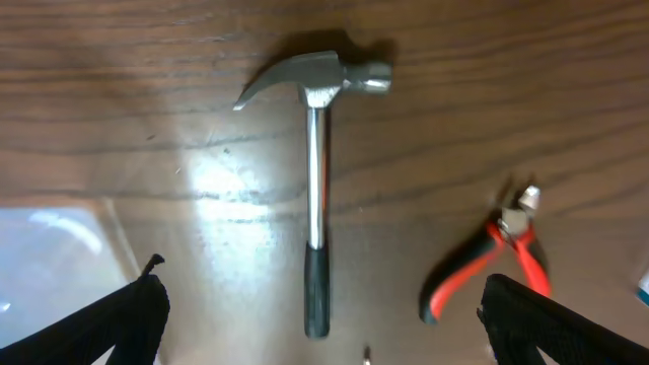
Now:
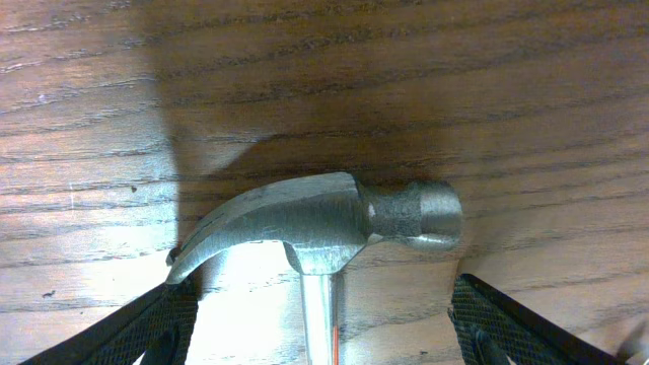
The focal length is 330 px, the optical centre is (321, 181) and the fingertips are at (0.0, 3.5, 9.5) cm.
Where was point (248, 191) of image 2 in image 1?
[284, 58]
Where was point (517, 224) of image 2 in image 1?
[430, 96]
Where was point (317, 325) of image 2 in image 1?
[313, 145]
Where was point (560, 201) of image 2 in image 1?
[451, 81]
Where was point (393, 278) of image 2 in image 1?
[365, 132]
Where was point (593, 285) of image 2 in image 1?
[480, 142]
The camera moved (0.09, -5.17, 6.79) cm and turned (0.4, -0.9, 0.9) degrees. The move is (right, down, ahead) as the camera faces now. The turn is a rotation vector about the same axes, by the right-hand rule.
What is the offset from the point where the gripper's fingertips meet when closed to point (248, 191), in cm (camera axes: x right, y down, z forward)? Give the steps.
In image 1: (284, 58)
Lens distortion: small
Without the rotation = (284, 58) rotated by (-0.4, 0.9, -0.9) degrees = (287, 61)
Shift in y = 61 − 191 = -130 px
Pixels from centre = 61 − 181 = -120 px
Depth = (focal length × move down − pixels from centre × move ahead) / shift = (330 × (-5.17) − (-120) × 6.79) / (-130) = (-1706.1 − (-814.8)) / (-130) = -891.3 / (-130) = 6.9 cm
Right of the camera = (x − centre x) × depth / focal length = (248 − 321) × 6.9 / 330 = -1.5 cm
Down from the camera = (y − centre y) × depth / focal length = (191 − 181) × 6.9 / 330 = 0.2 cm
Offset = (right, down, depth) − fingertips = (-1.5, 0.2, 6.9) − (0.0, 3.5, 9.5) = (-1.5, -3.3, -2.6) cm
Would closing now pinch that exact spot? no
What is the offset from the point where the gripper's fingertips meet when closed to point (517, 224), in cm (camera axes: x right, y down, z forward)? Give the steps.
In image 1: (430, 96)
Lens distortion: small
Without the rotation = (430, 96) rotated by (-0.4, 0.9, -0.9) degrees = (434, 96)
Shift in y = 96 − 224 = -128 px
Pixels from centre = 96 − 181 = -85 px
Depth = (focal length × move down − pixels from centre × move ahead) / shift = (330 × (-5.17) − (-85) × 6.79) / (-128) = (-1706.1 − (-577.15)) / (-128) = -1128.95 / (-128) = 8.8 cm
Right of the camera = (x − centre x) × depth / focal length = (517 − 321) × 8.8 / 330 = 5.2 cm
Down from the camera = (y − centre y) × depth / focal length = (224 − 181) × 8.8 / 330 = 1.1 cm
Offset = (right, down, depth) − fingertips = (5.2, 1.1, 8.8) − (0.0, 3.5, 9.5) = (5.2, -2.4, -0.7) cm
Would closing now pinch that exact spot? no
